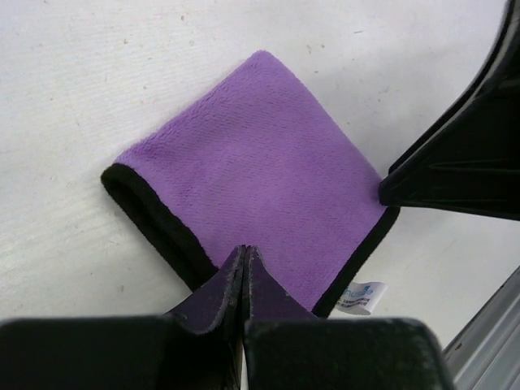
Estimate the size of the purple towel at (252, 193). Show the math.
True size ≈ 14.3 cm
Edges: (183, 112), (339, 295)
Size in pixels = √((339 - 183)² + (295 - 112)²) = 240 px
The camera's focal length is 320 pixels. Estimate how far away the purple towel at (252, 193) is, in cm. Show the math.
Distance = focal length · true size / size in pixels = 320 · 14.3 / 240 = 19.1 cm
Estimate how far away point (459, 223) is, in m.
0.291
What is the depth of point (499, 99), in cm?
14.6
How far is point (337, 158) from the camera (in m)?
0.220
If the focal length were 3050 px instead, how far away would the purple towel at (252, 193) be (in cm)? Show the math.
Distance = focal length · true size / size in pixels = 3050 · 14.3 / 240 = 181.7 cm
